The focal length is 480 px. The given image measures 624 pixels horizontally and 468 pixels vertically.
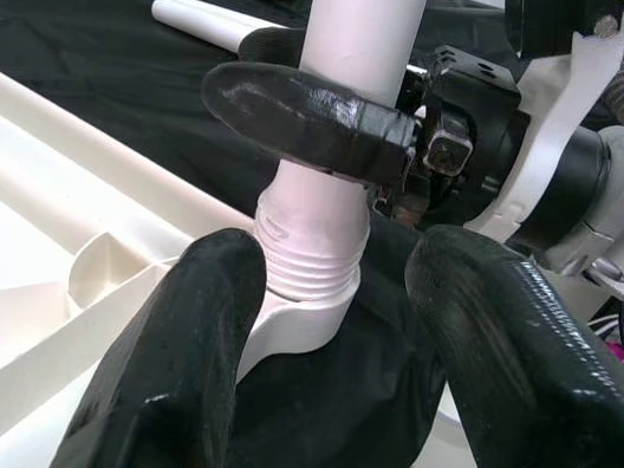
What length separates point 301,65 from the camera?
159mm

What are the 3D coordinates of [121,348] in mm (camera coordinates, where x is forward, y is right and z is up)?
(64, -26, -15)

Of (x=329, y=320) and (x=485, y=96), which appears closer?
(x=485, y=96)

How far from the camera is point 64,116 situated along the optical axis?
283 mm

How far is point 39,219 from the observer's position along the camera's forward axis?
0.24 m

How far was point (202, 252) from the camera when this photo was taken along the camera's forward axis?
0.08 metres

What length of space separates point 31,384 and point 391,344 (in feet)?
0.55

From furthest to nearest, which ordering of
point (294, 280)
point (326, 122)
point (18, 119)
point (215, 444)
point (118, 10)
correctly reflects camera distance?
point (118, 10) > point (18, 119) > point (294, 280) > point (326, 122) > point (215, 444)

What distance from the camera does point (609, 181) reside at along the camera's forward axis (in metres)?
0.16

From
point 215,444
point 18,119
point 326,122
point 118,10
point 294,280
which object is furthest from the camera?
point 118,10

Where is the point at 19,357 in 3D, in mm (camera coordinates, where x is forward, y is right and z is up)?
(159, -99, -42)

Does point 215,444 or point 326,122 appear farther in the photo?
point 326,122

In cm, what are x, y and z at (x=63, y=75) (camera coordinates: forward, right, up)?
(39.8, -21.3, 13.6)

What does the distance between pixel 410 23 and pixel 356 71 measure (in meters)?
0.02

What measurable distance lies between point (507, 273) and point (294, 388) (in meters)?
0.17

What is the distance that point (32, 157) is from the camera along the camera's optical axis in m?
0.28

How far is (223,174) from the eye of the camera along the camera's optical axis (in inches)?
13.22

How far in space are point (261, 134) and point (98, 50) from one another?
1.275ft

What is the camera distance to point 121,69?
0.43 meters

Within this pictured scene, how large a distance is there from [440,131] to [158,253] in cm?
15.7

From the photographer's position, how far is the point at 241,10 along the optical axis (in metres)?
0.61

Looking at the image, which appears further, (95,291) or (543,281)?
(95,291)
